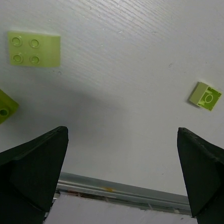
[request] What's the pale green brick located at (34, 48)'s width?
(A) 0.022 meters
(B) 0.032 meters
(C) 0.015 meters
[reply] B
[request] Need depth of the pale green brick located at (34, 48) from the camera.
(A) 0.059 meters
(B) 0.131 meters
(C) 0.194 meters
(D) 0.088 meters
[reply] C
